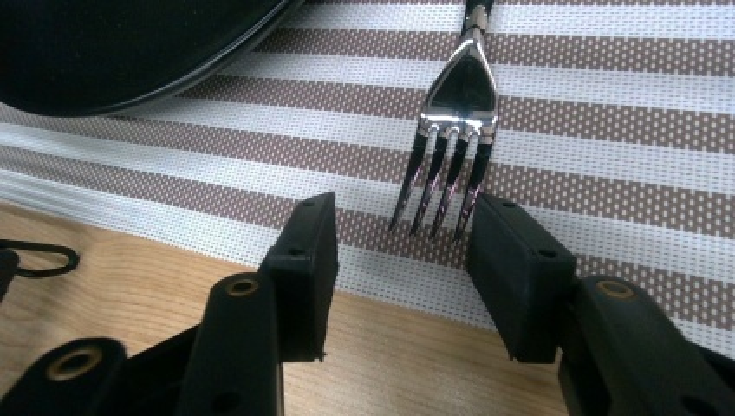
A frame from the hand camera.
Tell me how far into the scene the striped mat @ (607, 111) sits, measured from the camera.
109 mm
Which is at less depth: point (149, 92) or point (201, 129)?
Point (149, 92)
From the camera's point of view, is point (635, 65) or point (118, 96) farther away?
Point (118, 96)
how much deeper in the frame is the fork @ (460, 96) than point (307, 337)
43 mm
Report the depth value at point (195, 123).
151 mm
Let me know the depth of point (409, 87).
129 mm
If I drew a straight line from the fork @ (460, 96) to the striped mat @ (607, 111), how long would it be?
42 mm
